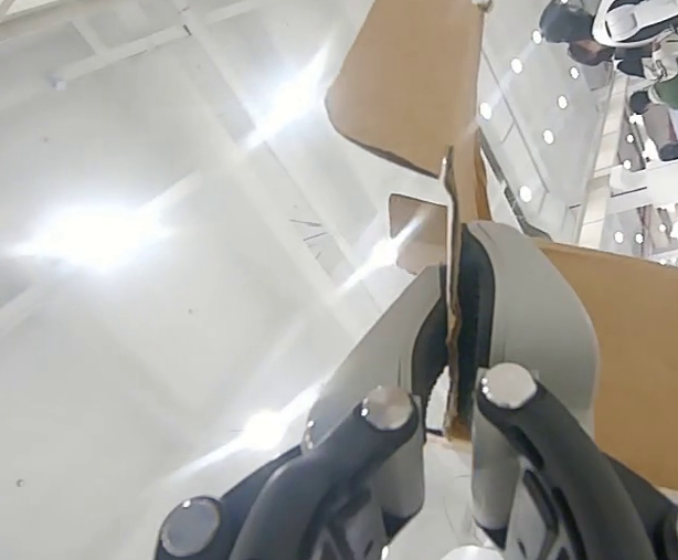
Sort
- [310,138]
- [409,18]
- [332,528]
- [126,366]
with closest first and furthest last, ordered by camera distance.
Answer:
[332,528] → [409,18] → [126,366] → [310,138]

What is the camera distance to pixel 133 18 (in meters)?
4.503

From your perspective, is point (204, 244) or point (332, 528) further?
point (204, 244)

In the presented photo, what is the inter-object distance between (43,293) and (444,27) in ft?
13.396

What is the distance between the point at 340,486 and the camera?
0.254 feet

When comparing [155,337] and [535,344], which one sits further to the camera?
[155,337]

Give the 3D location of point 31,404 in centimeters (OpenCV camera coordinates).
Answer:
(-187.0, 76.8, 359.5)

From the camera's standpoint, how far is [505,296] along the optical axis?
99mm

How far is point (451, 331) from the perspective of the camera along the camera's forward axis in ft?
0.362

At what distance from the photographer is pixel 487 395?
0.083 metres

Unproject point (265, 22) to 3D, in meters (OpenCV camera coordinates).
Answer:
(-0.637, -2.406, 4.993)

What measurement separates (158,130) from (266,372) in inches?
81.45

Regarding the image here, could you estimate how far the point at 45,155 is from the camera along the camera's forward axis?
3.970 m

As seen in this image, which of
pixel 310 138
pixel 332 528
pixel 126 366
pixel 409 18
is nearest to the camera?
pixel 332 528

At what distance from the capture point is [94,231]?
13.114 ft

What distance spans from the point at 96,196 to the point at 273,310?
153.0 cm

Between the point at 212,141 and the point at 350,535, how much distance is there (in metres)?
4.691

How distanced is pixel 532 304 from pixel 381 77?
0.070m

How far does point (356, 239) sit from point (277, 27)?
215.3 cm

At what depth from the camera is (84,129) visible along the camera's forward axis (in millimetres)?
4122

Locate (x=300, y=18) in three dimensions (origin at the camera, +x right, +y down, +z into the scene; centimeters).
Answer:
(-32.5, -256.9, 518.9)

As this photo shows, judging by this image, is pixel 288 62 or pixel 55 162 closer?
pixel 55 162

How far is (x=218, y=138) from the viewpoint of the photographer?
14.869 ft
